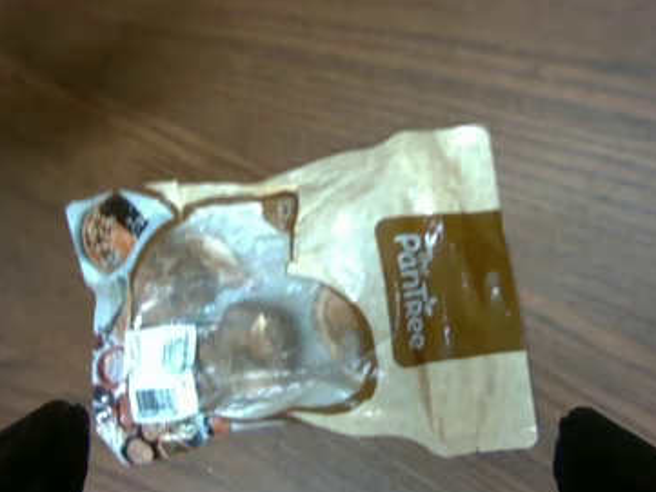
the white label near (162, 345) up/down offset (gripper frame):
113 millimetres down.
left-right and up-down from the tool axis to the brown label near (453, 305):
60 millimetres right, 85 millimetres down.
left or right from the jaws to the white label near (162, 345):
Left.
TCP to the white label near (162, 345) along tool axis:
175 millimetres.
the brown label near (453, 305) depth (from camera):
284 millimetres.
